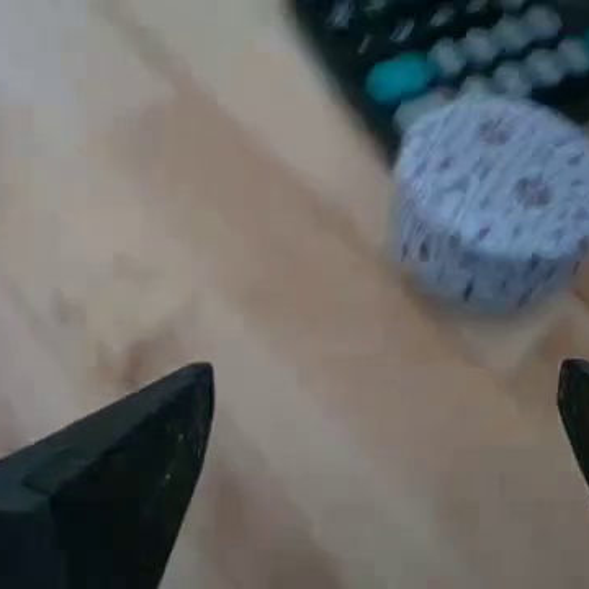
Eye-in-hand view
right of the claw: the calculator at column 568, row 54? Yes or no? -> yes
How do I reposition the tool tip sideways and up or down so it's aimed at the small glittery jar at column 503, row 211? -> 0.032 m right, 0.026 m up
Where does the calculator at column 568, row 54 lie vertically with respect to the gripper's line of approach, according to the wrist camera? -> 0.069 m up
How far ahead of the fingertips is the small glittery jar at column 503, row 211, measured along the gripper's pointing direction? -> 0.046 m
